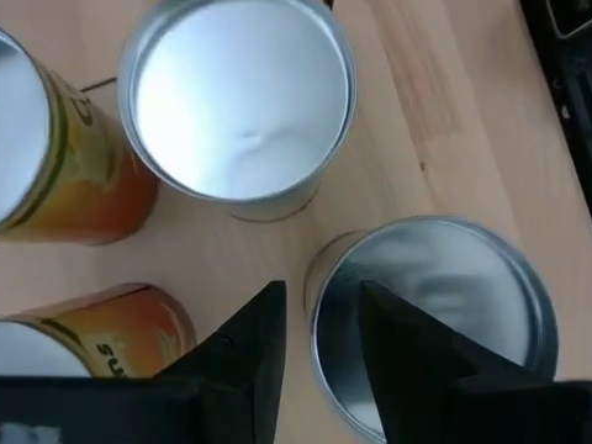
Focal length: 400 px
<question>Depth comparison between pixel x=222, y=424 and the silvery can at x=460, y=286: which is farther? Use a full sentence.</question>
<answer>Seen from the camera, of pixel x=222, y=424 and the silvery can at x=460, y=286 the further one is the silvery can at x=460, y=286.</answer>
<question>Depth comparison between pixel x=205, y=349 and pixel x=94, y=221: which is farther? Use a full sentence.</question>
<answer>Seen from the camera, of pixel x=205, y=349 and pixel x=94, y=221 the further one is pixel x=94, y=221.</answer>
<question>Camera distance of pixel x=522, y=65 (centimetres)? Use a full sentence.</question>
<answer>The depth of pixel x=522, y=65 is 26 cm.</answer>
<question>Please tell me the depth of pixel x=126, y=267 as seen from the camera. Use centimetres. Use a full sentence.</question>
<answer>The distance between the lens and pixel x=126, y=267 is 25 cm.</answer>
